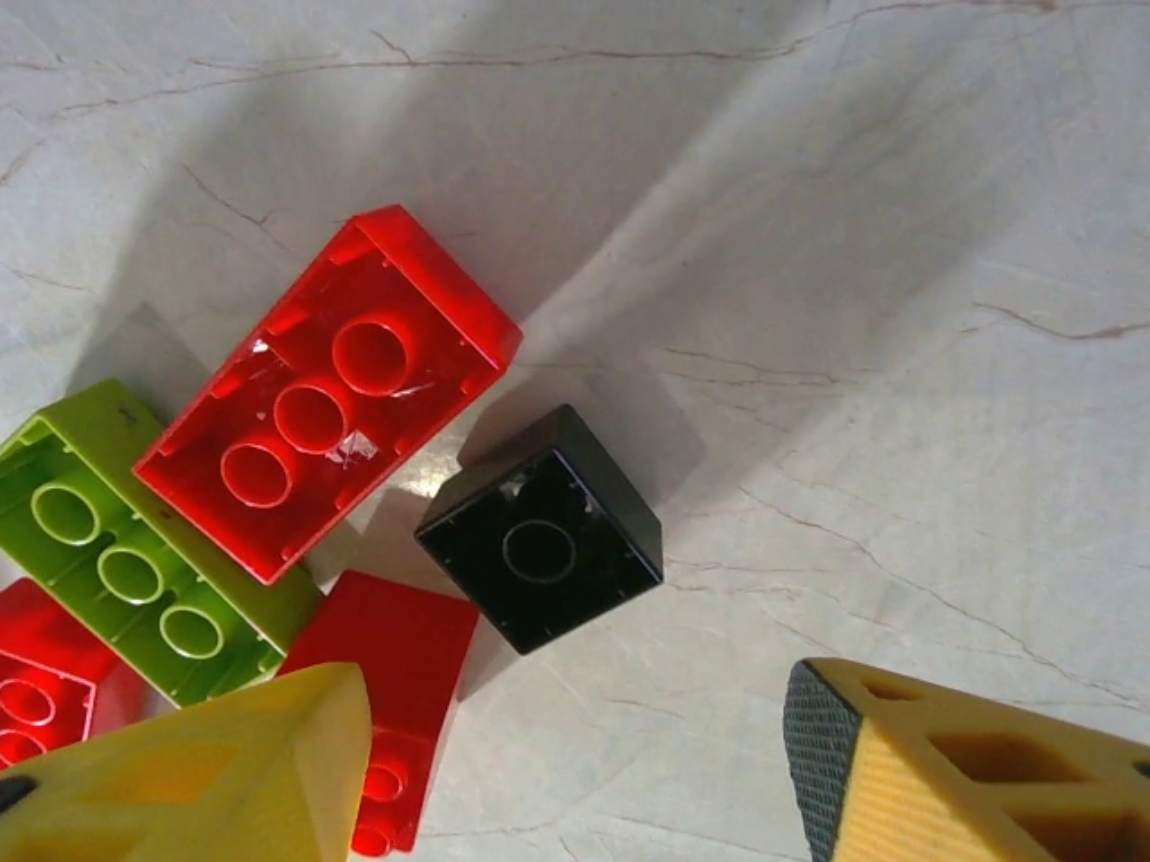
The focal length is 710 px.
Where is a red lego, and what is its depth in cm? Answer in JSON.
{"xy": [385, 340], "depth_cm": 11.3}
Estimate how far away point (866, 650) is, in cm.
15.1
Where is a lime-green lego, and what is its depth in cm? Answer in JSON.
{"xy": [202, 629], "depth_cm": 14.1}
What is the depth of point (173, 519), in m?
0.129
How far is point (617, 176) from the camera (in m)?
0.118
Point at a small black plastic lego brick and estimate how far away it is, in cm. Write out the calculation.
Pixel: (541, 530)
Opposite edges: (470, 596), (624, 478)
Apparent span = sqrt((624 - 470)^2 + (596 - 478)^2) = 194 px
Real span ≈ 3.5 cm
Distance from the camera = focal length * real span / apparent span = 710 * 3.5 / 194 = 12.8 cm
